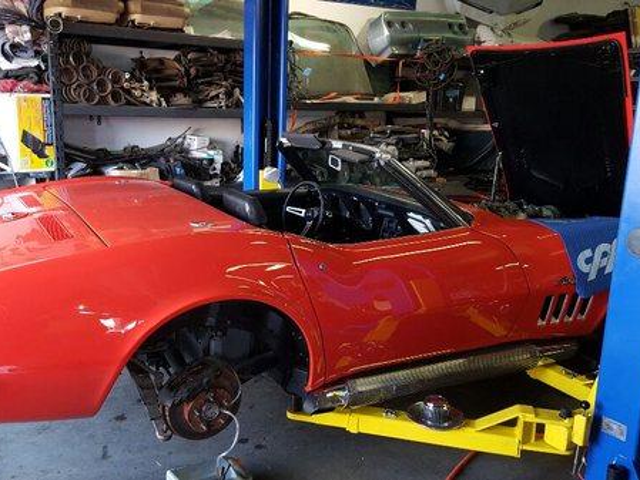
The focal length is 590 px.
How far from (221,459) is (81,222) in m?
1.01

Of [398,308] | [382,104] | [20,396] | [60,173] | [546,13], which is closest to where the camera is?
[20,396]

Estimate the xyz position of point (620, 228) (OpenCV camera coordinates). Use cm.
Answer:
(83, -3, 169)

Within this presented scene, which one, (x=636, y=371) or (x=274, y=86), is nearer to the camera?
(x=636, y=371)

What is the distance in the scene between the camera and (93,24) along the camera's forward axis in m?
4.22

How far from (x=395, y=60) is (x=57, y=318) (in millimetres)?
5720

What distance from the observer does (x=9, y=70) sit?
4.06 meters

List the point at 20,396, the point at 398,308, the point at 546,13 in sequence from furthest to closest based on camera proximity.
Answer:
1. the point at 546,13
2. the point at 398,308
3. the point at 20,396

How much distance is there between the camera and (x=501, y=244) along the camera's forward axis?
2.56m

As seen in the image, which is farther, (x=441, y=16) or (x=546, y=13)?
(x=546, y=13)

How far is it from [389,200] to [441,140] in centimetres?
443

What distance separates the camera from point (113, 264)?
1.68m

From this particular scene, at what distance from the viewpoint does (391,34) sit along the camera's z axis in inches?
252

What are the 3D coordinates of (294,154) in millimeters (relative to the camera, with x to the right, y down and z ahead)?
(-131, -432, 2957)

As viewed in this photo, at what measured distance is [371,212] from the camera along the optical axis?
2.94m

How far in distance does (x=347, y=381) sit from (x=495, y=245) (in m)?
0.89

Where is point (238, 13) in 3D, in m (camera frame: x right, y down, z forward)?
(-0.78, -2.18, 5.60)

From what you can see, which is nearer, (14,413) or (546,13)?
(14,413)

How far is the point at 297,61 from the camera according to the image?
590 cm

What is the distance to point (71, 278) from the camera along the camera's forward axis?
162 cm

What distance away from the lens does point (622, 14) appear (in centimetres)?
791

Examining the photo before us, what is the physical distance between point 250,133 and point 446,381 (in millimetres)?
2786

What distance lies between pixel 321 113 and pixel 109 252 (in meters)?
5.07
